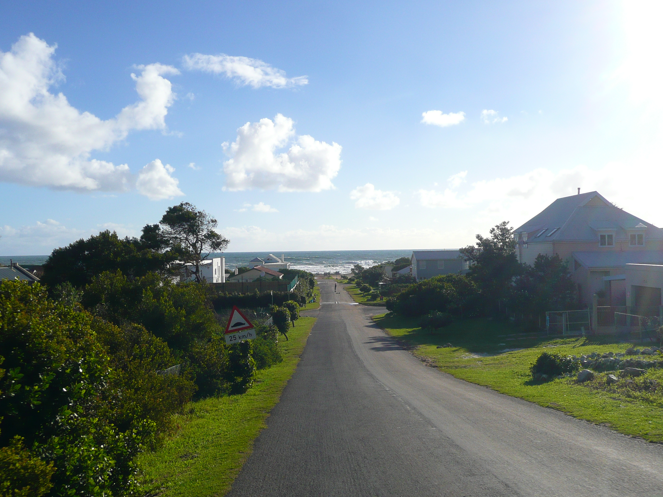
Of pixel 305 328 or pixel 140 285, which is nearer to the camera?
pixel 140 285

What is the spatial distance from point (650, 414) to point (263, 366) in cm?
1377

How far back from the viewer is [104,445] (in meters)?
6.07

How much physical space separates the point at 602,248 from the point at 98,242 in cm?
3847

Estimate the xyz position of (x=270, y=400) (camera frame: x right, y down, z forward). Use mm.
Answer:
(-1752, 4380, 12679)

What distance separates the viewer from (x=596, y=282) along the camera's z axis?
31.1 metres

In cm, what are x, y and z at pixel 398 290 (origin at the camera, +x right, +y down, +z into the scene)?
(877, 550, 5790)

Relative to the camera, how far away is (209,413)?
11.6 metres

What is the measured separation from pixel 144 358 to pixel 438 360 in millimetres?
13852

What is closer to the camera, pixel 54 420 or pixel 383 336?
pixel 54 420

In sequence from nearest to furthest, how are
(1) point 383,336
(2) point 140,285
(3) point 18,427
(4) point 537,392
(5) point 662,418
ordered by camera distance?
(3) point 18,427 < (5) point 662,418 < (4) point 537,392 < (2) point 140,285 < (1) point 383,336

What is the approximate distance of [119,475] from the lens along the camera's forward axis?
20.0ft

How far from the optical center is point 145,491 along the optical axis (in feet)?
21.5

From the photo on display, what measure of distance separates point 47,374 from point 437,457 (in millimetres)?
5687

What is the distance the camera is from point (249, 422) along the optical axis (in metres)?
10.3

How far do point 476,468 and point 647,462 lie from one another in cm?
244

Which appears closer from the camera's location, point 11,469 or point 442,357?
point 11,469

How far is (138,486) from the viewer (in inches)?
244

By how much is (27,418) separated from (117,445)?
164 cm

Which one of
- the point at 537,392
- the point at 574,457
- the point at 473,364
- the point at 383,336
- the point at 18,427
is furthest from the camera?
the point at 383,336

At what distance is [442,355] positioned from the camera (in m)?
21.9

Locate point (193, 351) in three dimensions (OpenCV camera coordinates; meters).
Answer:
(-4.53, 3.39, 14.43)

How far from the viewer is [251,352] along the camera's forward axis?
55.1 ft
